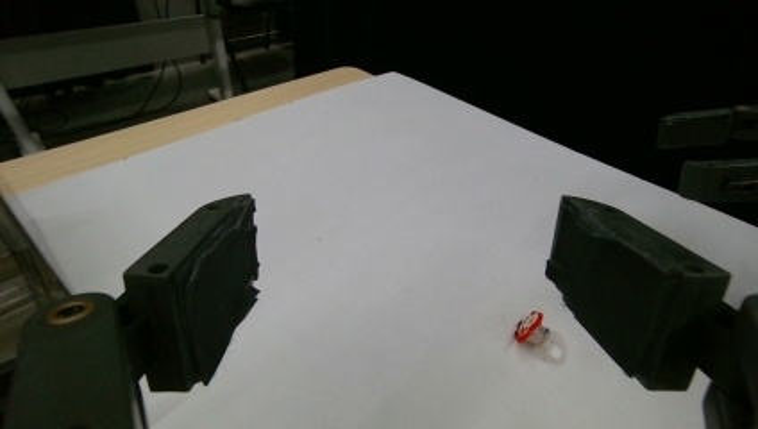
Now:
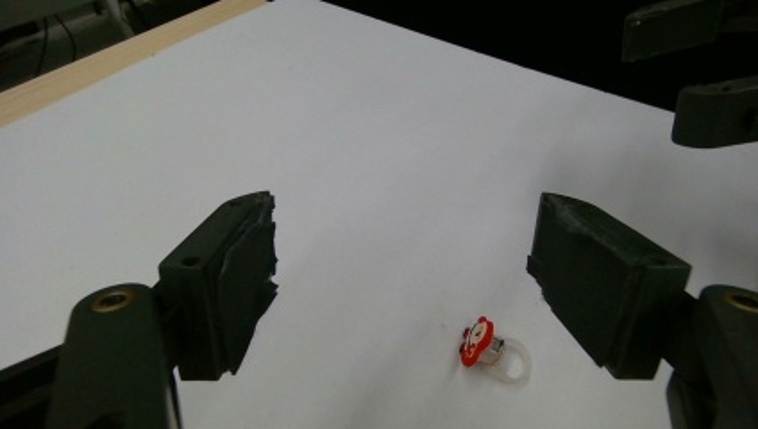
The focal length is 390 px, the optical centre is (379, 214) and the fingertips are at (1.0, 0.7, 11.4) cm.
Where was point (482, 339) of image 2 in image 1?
[533, 320]
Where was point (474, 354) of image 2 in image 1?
[527, 332]
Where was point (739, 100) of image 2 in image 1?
[721, 173]
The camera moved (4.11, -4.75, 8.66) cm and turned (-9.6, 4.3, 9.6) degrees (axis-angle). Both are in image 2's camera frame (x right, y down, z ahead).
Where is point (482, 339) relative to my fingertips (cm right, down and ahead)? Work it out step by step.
Match in image 1: (533, 320)
Lens distortion: small
Corrected for the turn = (533, 320) rotated by (9.6, -4.3, -9.6) degrees = (506, 228)
Disparity in y = 228 − 339 = -111 px
Pixels from centre = 228 − 214 = 14 px
Depth = (focal length × move down − pixels from centre × move ahead) / disparity = (390 × (-4.75) − 14 × 8.66) / (-111) = (-1852.5 − 121.24) / (-111) = -1973.74 / (-111) = 17.8 cm
Right of the camera = (x − centre x) × depth / focal length = (482 − 379) × 17.8 / 390 = 4.7 cm
Down from the camera = (y − centre y) × depth / focal length = (339 − 214) × 17.8 / 390 = 5.7 cm
Offset = (right, down, depth) − fingertips = (4.7, 5.7, 17.8) − (1.0, 0.7, 11.4) = (3.7, 5.0, 6.4) cm
Between the fingers? no
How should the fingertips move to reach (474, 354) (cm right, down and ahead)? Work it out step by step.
Match in image 1: (527, 332)
Lens distortion: small
Corrected for the turn = (527, 332) rotated by (9.6, -4.3, -9.6) degrees = (502, 240)
Disparity in y = 240 − 354 = -114 px
Pixels from centre = 240 − 214 = 26 px
Depth = (focal length × move down − pixels from centre × move ahead) / disparity = (390 × (-4.75) − 26 × 8.66) / (-114) = (-1852.5 − 225.16) / (-114) = -2077.66 / (-114) = 18.2 cm
Right of the camera = (x − centre x) × depth / focal length = (474 − 379) × 18.2 / 390 = 4.4 cm
Down from the camera = (y − centre y) × depth / focal length = (354 − 214) × 18.2 / 390 = 6.5 cm
Offset = (right, down, depth) − fingertips = (4.4, 6.5, 18.2) − (1.0, 0.7, 11.4) = (3.4, 5.8, 6.8) cm
Between the fingers? no
